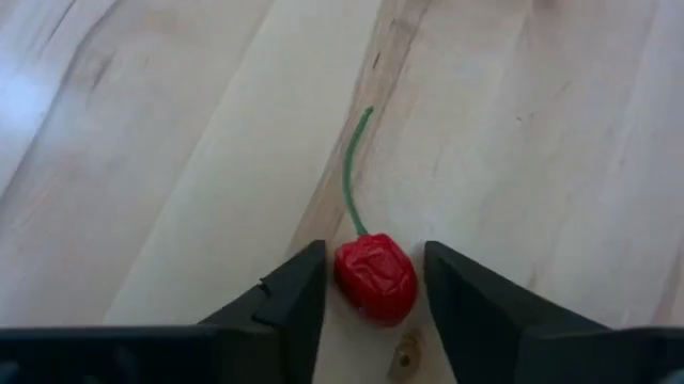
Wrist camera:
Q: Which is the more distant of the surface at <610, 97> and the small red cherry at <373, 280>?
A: the surface at <610, 97>
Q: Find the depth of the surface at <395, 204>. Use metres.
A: 0.119 metres
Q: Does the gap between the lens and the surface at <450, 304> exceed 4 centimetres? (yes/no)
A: yes
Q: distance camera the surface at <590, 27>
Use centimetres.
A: 13.3 centimetres
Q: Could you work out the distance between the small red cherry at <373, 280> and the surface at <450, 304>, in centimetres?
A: 2.1 centimetres
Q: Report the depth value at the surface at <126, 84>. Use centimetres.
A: 12.6 centimetres
